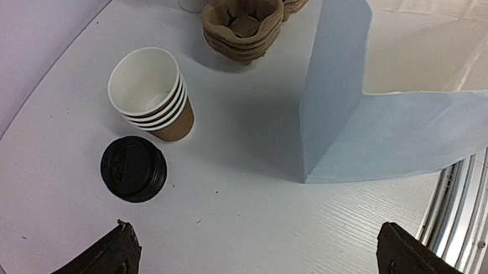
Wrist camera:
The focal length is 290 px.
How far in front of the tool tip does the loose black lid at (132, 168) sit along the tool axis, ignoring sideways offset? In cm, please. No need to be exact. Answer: around 21 centimetres
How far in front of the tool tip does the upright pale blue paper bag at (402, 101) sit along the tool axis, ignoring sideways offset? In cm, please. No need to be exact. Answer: around 6 centimetres
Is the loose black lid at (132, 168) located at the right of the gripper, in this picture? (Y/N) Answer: N
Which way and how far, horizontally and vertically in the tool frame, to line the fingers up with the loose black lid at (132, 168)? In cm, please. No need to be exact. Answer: 17 centimetres left, then 15 centimetres down
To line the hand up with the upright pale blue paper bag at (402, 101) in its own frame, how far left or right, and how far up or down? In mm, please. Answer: 76 millimetres right, then 25 millimetres up
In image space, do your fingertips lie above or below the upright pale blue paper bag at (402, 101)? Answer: below
